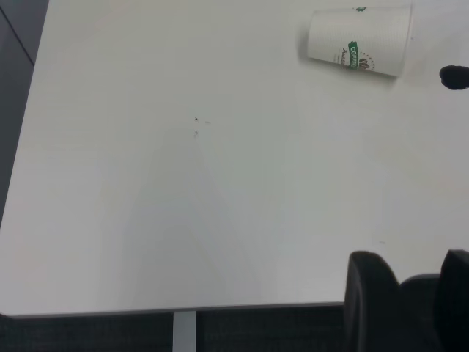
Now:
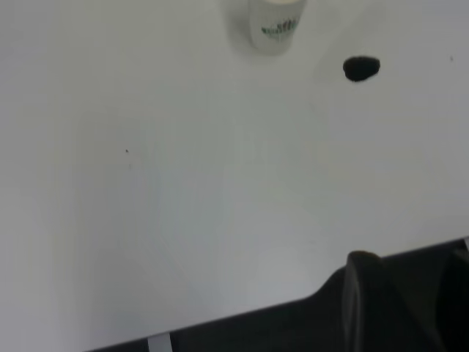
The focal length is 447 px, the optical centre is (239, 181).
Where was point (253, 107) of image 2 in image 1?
[336, 97]
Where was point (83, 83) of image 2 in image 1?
[167, 52]
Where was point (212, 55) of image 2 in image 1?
[300, 42]
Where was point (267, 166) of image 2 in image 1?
[342, 157]
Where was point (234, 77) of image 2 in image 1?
[319, 65]
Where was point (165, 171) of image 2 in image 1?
[232, 146]
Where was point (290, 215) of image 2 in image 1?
[362, 211]
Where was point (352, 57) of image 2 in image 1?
[451, 63]
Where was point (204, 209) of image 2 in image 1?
[267, 189]
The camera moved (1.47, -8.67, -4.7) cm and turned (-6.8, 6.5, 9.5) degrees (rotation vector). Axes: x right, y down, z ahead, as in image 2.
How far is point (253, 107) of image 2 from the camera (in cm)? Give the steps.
Same point in image 1: (336, 97)
Lens distortion: small
Corrected for the turn = (336, 97) rotated by (6.8, -6.5, -9.5) degrees = (267, 32)
Shift in y = 32 - 107 = -75 px
Pixels from centre = 32 - 181 = -149 px
Depth = (focal length * move down - pixels from centre * move ahead) / shift = (447 * (-8.67) - (-149) * (-4.7)) / (-75) = (-3875.49 - 700.3) / (-75) = -4575.79 / (-75) = 61.0 cm
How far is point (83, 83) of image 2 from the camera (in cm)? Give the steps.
Same point in image 1: (167, 52)
Lens distortion: small
Corrected for the turn = (167, 52) rotated by (6.8, -6.5, -9.5) degrees = (83, 7)
Shift in y = 7 - 83 = -76 px
Pixels from centre = 7 - 181 = -174 px
Depth = (focal length * move down - pixels from centre * move ahead) / shift = (447 * (-8.67) - (-174) * (-4.7)) / (-76) = (-3875.49 - 817.8) / (-76) = -4693.29 / (-76) = 61.8 cm
